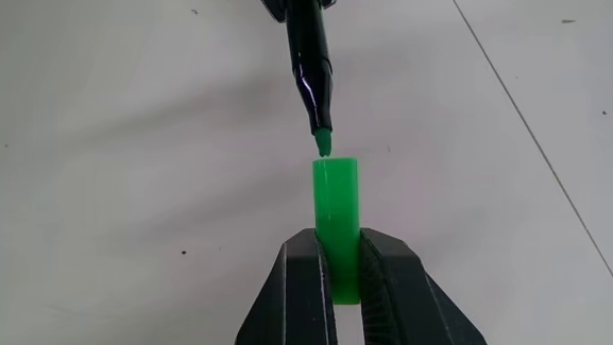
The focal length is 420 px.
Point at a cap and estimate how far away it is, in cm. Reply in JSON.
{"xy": [338, 212], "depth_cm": 9.5}
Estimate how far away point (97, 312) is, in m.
0.17
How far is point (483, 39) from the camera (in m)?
0.29
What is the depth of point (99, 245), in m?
0.18
